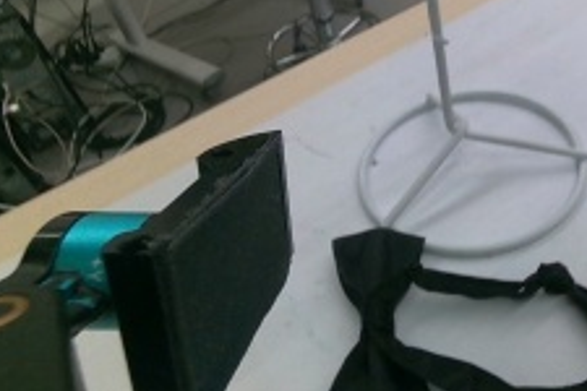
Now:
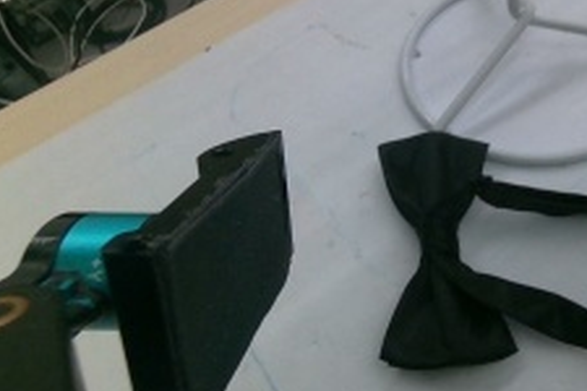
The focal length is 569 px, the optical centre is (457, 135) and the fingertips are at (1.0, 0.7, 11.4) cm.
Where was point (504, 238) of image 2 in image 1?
[434, 319]
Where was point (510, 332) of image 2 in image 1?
out of view
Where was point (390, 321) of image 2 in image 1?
[330, 389]
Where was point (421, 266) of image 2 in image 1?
[360, 340]
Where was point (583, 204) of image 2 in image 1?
[501, 288]
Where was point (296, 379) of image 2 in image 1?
out of view
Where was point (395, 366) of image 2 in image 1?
out of view
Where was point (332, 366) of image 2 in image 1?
out of view
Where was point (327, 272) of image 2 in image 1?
[283, 349]
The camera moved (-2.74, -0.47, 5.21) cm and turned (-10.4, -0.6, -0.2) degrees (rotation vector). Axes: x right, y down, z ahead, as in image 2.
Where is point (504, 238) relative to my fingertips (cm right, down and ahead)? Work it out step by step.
Same point in image 1: (434, 319)
Lens distortion: small
Without the rotation = (434, 319) rotated by (10.4, 0.6, 0.2) degrees = (440, 210)
Parallax in x = 440 - 504 = -64 px
Pixels from centre = 440 - 457 = -17 px
Depth = (focal length * move right - pixels from centre * move ahead) / parallax = (569 * (-2.74) - (-17) * 5.21) / (-64) = (-1559.06 - (-88.57)) / (-64) = -1470.49 / (-64) = 23.0 cm
Right of the camera = (x - centre x) * depth / focal length = (504 - 457) * 23.0 / 569 = 1.9 cm
Down from the camera = (y - centre y) * depth / focal length = (238 - 135) * 23.0 / 569 = 4.2 cm
From the fingertips = (right, down, depth) - fingertips = (1.9, 4.2, 23.0) - (1.0, 0.7, 11.4) = (0.9, 3.5, 11.6) cm
Between the fingers? no
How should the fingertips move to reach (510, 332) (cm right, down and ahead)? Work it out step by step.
Same point in image 1: out of view, so can't triangulate
Depth ~ 19.9 cm
Right of the camera = (x - centre x) * depth / focal length = (510 - 457) * 19.9 / 569 = 1.9 cm
Down from the camera = (y - centre y) * depth / focal length = (332 - 135) * 19.9 / 569 = 6.9 cm
From the fingertips = (right, down, depth) - fingertips = (1.9, 6.9, 19.9) - (1.0, 0.7, 11.4) = (0.9, 6.2, 8.5) cm
Between the fingers? no
